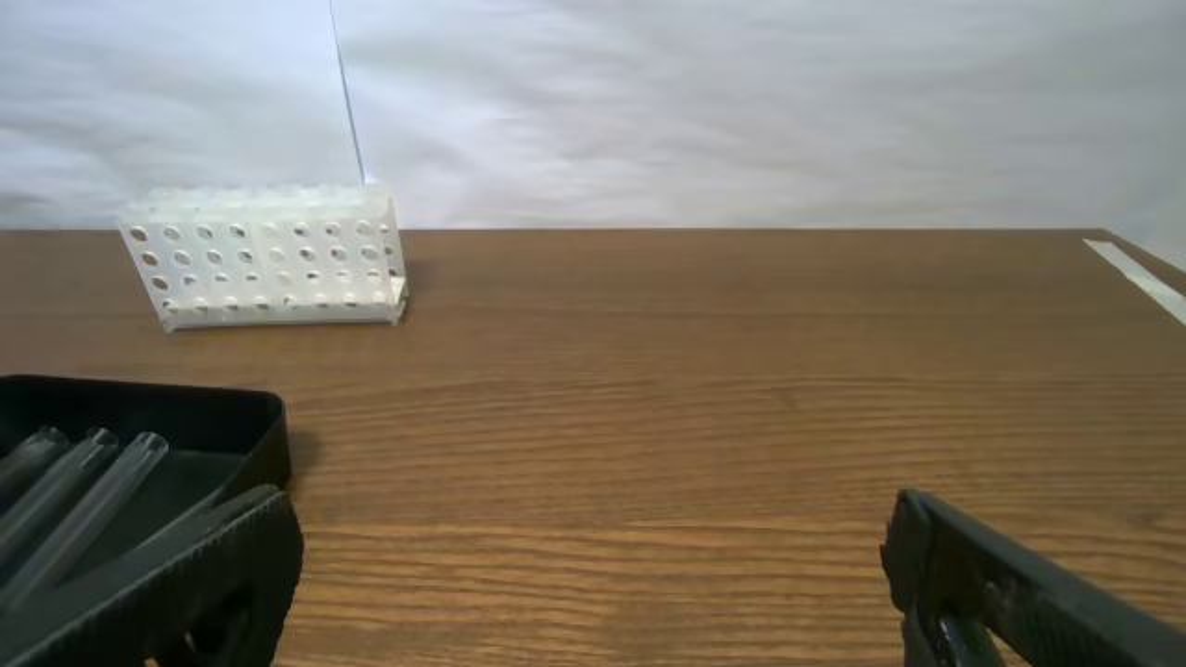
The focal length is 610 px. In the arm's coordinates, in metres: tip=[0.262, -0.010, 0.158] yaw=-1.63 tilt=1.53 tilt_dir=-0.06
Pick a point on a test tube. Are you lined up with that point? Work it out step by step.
Test tube: pixel (47, 566)
Where the gripper would land if lowered straight down: below the image
Error right in the image: about -0.251 m
Error up in the image: about 0.110 m
Image right, in the arm's axes = (cos(yaw), sin(yaw)) = (cos(-1.63), sin(-1.63)) = (-0.059, -0.998)
Image up, in the arm's axes = (-sin(yaw), cos(yaw)) = (0.998, -0.059)
Move = error right * image right + error up * image up = -0.251 * (-0.059, -0.998) + 0.110 * (0.998, -0.059) = (0.125, 0.244) m
New position = tip + move = (0.262, -0.010) + (0.125, 0.244) = (0.387, 0.234) m
Length of the move = sqrt(0.125^2 + 0.244^2) = 0.274 m
Lined up (within 0.02 m)? 0.274 >= 0.02, so no
